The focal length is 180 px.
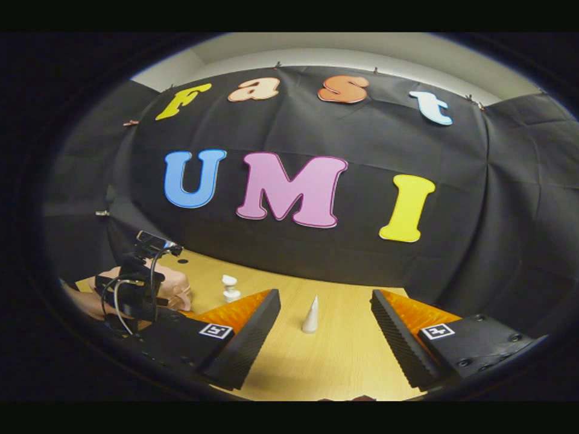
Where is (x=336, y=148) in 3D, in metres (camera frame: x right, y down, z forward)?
(0.150, -0.271, 0.572)

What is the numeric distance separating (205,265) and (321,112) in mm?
882

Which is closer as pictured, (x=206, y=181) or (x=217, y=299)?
(x=217, y=299)

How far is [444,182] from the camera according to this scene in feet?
1.58

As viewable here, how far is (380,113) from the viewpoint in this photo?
50.5cm

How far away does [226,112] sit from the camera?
64.1 cm

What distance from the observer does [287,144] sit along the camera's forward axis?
1.988 feet

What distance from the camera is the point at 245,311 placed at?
0.10 metres

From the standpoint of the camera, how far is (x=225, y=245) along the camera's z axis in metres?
0.76

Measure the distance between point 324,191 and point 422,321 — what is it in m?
0.57

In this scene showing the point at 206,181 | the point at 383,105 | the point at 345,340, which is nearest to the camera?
the point at 345,340

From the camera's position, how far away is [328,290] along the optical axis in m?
0.64

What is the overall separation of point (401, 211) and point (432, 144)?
344 millimetres

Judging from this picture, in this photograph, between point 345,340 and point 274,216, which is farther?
point 274,216

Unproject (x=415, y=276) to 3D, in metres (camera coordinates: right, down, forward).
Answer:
(0.517, 0.278, 0.585)

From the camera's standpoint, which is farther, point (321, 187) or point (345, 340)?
point (321, 187)

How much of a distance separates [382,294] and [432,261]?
0.68 metres

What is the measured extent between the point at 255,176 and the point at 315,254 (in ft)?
1.31

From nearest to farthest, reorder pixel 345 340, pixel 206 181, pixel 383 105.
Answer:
pixel 345 340 → pixel 383 105 → pixel 206 181

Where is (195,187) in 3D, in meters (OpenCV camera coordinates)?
(-0.438, -0.157, 0.729)

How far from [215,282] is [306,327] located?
42.8cm

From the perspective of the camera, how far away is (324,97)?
553mm

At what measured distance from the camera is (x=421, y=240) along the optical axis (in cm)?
55.3
